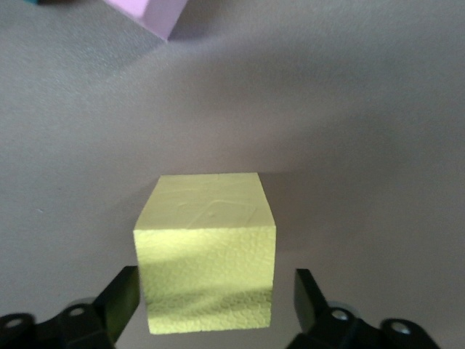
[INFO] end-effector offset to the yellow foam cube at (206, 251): 0.2 cm to the left, 3.5 cm up, 4.2 cm back
